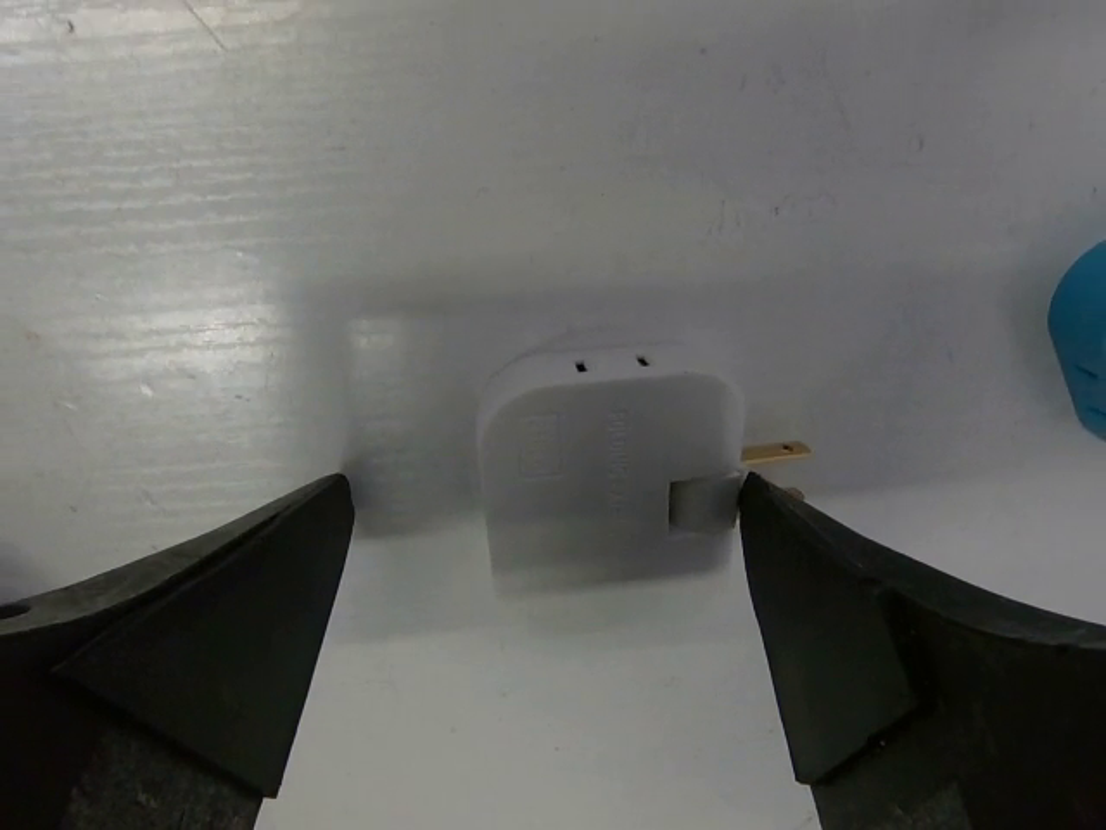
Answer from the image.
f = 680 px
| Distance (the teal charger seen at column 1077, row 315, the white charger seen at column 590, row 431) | 110 millimetres |
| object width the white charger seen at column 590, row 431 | 55 millimetres |
